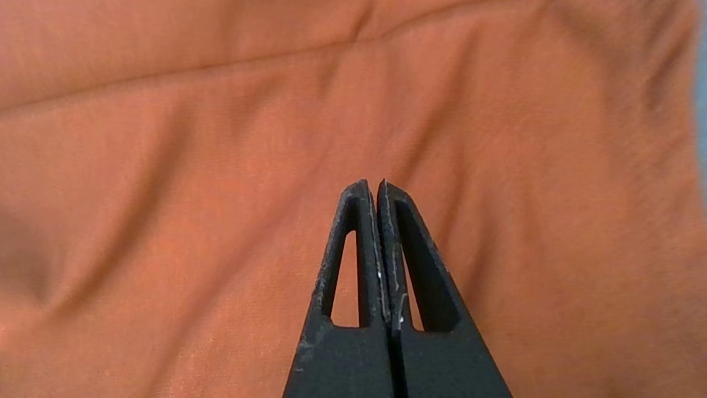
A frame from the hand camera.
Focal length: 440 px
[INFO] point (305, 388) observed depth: 0.073 m.
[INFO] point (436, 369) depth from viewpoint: 0.075 m.
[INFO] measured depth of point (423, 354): 0.078 m.
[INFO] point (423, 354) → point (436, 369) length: 0.004 m.
